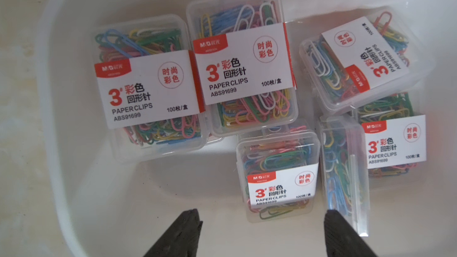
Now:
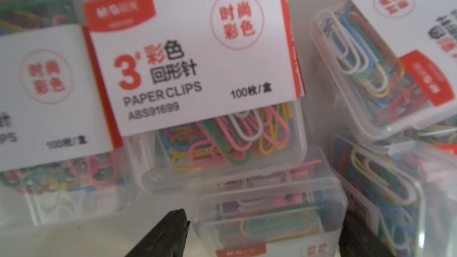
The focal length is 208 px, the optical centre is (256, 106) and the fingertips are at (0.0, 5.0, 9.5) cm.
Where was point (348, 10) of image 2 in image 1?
[320, 40]
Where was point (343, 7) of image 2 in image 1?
[318, 39]
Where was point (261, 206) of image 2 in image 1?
[273, 150]
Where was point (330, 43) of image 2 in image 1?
[310, 58]
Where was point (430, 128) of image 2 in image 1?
[368, 112]
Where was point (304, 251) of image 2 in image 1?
[297, 179]
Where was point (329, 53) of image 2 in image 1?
[309, 64]
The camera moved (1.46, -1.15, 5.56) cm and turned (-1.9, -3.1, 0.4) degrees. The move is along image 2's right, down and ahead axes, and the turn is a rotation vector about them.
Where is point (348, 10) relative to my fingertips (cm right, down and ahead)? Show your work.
Same point in image 1: (320, 40)
Lens distortion: small
Without the rotation = (320, 40) rotated by (1.9, 3.1, -0.4) degrees = (333, 31)
Shift in y = 31 - 10 = 21 px
Pixels from centre = 31 - 106 = -75 px
Depth = (focal length × move down - pixels from centre × move ahead) / shift = (208 × (-1.15) - (-75) × 5.56) / 21 = (-239.2 - (-417)) / 21 = 177.8 / 21 = 8.5 cm
Right of the camera ≈ 3.7 cm
Down from the camera ≈ -3.7 cm
From the fingertips = (right, down, depth) - fingertips = (3.7, -3.7, 8.5) - (0.0, 5.0, 9.5) = (3.7, -8.7, -1.0) cm
Between the fingers? no
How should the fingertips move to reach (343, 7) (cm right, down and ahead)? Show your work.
Same point in image 1: (318, 39)
Lens distortion: small
Without the rotation = (318, 39) rotated by (1.9, 3.1, -0.4) degrees = (331, 30)
Shift in y = 30 - 7 = 23 px
Pixels from centre = 30 - 106 = -76 px
Depth = (focal length × move down - pixels from centre × move ahead) / shift = (208 × (-1.15) - (-76) × 5.56) / 23 = (-239.2 - (-422.56)) / 23 = 183.36 / 23 = 8.0 cm
Right of the camera ≈ 3.3 cm
Down from the camera ≈ -3.6 cm
From the fingertips = (right, down, depth) - fingertips = (3.3, -3.6, 8.0) - (0.0, 5.0, 9.5) = (3.3, -8.6, -1.5) cm
Between the fingers? no
